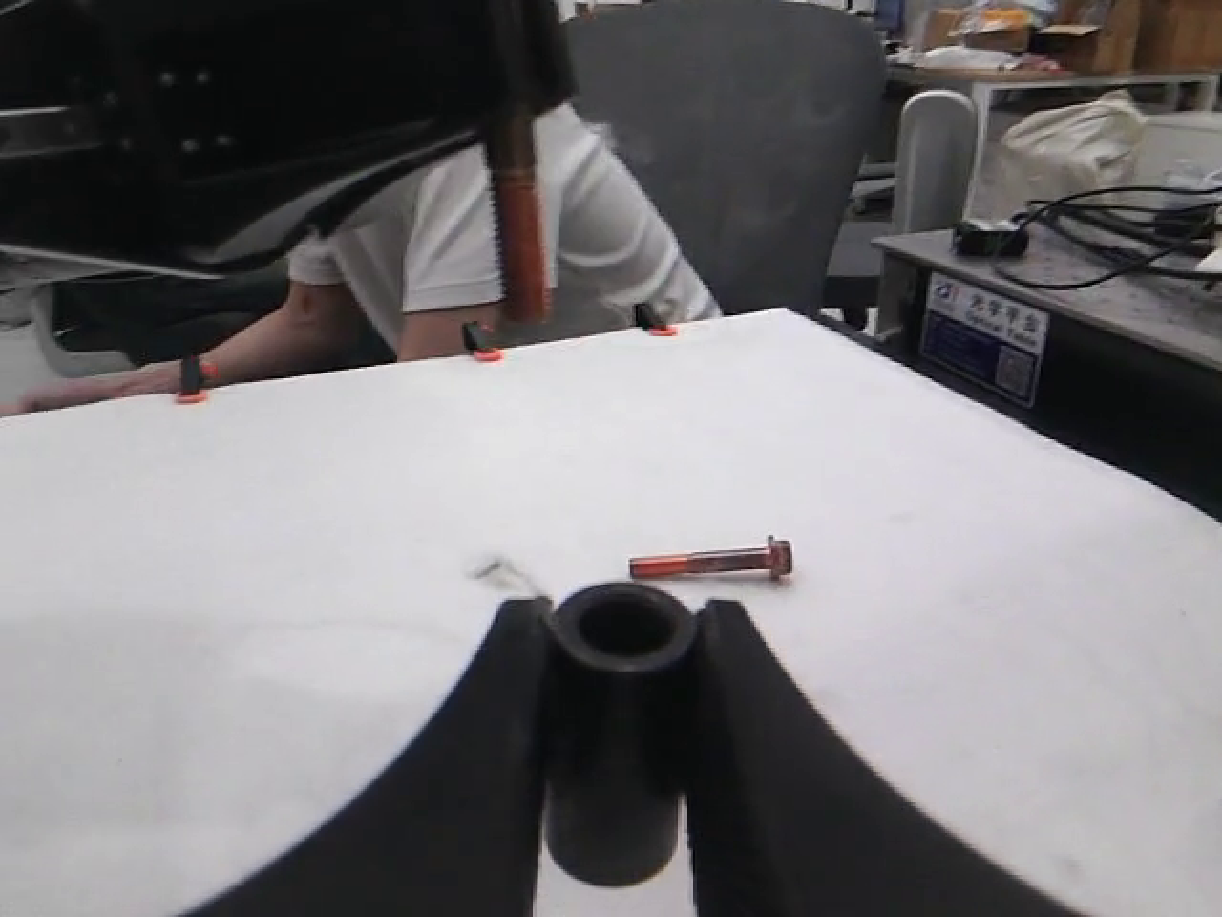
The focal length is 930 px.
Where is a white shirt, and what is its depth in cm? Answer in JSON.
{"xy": [442, 251], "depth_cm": 72.6}
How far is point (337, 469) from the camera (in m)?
0.51
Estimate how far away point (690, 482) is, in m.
0.50
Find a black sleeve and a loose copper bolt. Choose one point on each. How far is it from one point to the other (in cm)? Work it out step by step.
Black sleeve: pixel (615, 717), depth ≈ 10.2 cm
Loose copper bolt: pixel (711, 558), depth ≈ 42.4 cm
Gap in the image plane ≈ 5.3 cm
Depth gap = 42.4 − 10.2 = 32.2 cm
Total distance = √(gap in the image plane² + depth gap²) = √(5.3² + 32.2²) = 32.6 cm
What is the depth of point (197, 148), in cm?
17.0
